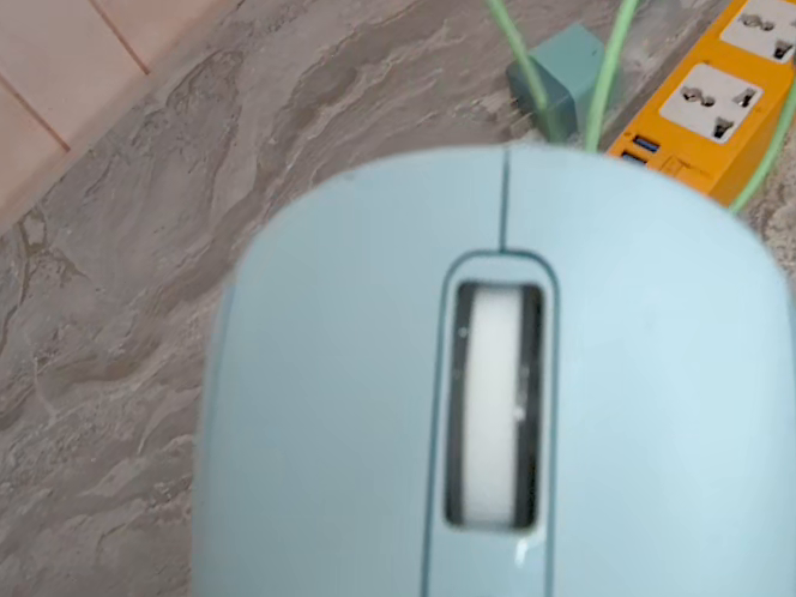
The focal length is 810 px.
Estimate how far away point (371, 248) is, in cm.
7.0
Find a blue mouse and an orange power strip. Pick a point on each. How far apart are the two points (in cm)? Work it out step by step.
Blue mouse: pixel (504, 571), depth ~ 6.1 cm
Orange power strip: pixel (695, 136), depth ~ 34.1 cm
Gap in the image plane ~ 10.3 cm
Depth gap = 34.1 - 6.1 = 28.0 cm
Distance = sqrt(gap in the image plane**2 + depth gap**2) = sqrt(10.3**2 + 28.0**2) = 29.8 cm
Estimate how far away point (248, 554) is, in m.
0.07
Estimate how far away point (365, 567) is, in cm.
6.3
